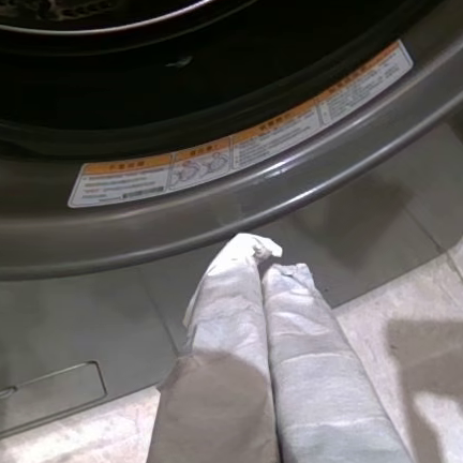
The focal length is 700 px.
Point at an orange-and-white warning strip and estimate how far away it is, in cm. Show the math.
Location: (238, 151)
Opposite edges: (69, 205), (411, 69)
Apparent span = √((411 − 69)² + (205 − 69)²) = 368 px
Real span ≈ 24.6 cm
Distance from the camera = focal length × real span ÷ apparent span = 700 × 24.6 ÷ 368 = 46.8 cm
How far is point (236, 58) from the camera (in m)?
0.443
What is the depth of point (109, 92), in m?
0.418
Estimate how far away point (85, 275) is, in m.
0.459
